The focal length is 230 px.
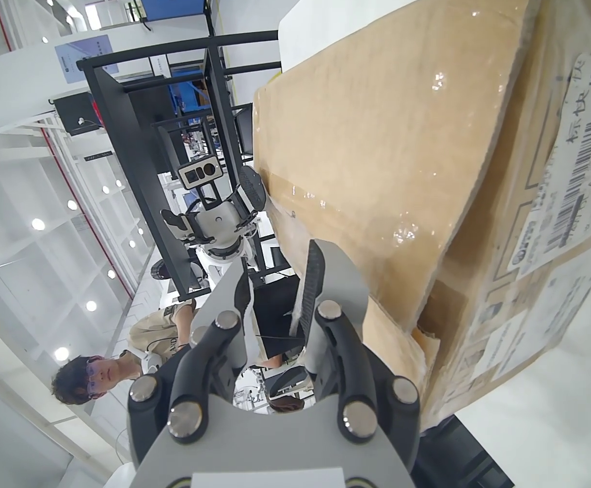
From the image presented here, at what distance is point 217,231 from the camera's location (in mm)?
329

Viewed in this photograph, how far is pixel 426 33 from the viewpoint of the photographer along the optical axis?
0.077m

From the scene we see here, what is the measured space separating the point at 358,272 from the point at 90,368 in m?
1.204

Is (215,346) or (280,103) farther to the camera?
(280,103)

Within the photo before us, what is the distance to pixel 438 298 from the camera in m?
0.111

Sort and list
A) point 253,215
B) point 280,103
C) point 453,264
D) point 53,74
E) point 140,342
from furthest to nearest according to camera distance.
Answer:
point 53,74 > point 140,342 > point 253,215 > point 280,103 > point 453,264

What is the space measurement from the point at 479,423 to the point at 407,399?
367mm

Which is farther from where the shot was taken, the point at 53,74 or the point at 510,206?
the point at 53,74

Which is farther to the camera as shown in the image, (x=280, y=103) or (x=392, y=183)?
(x=280, y=103)

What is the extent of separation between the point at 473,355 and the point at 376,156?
0.115m

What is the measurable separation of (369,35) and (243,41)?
0.711m

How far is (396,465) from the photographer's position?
0.165 feet

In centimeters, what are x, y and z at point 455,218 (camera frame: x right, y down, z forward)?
(5.3, -0.8, 8.0)

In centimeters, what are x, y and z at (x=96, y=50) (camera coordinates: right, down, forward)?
(-227.6, -222.1, 237.8)

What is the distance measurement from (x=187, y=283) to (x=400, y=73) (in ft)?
3.093

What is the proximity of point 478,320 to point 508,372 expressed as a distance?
0.119 meters

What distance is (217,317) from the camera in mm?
84

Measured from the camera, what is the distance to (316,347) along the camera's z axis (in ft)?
0.268

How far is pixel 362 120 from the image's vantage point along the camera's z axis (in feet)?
0.382

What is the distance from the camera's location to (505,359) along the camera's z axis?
0.152 metres

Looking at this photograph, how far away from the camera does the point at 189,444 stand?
52mm

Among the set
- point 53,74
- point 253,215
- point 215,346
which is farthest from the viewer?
point 53,74

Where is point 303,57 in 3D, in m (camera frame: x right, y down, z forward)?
(0.014, -0.339, 0.421)
